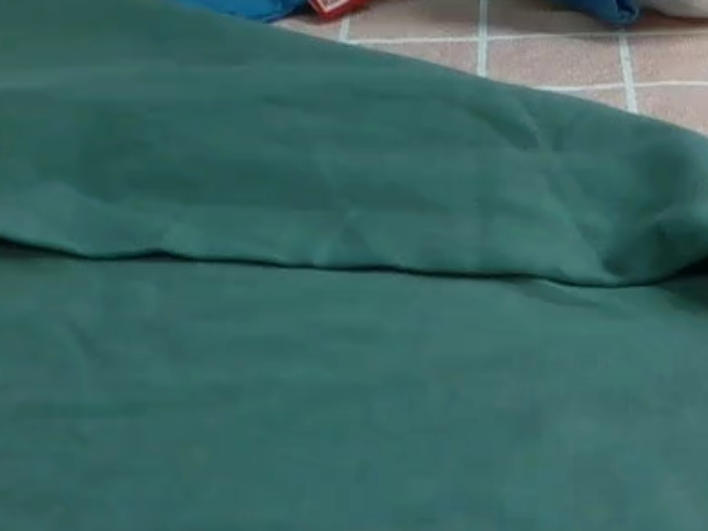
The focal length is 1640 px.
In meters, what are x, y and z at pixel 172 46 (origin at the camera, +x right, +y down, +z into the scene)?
(-0.054, -0.067, 0.517)

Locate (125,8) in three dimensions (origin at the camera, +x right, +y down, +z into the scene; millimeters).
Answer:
(-71, -81, 534)

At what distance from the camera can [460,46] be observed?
56.1cm

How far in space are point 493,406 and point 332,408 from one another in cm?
3.8

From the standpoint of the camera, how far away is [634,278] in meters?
0.430

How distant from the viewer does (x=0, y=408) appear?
40.4 cm

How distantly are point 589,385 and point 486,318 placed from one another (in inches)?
1.52

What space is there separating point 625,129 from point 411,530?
15.7 centimetres

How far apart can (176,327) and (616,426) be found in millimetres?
118

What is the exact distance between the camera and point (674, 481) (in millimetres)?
360

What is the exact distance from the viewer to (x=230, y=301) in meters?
0.435

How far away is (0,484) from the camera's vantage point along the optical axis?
14.96 inches

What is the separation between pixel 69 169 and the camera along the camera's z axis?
0.476 metres

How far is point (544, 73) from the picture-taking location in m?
0.539

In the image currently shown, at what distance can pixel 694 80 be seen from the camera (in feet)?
1.735

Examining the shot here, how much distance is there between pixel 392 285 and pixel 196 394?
2.50 inches

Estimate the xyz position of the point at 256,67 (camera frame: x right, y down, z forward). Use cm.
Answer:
(-2.8, -5.8, 49.5)

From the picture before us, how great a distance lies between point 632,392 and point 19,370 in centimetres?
15.0
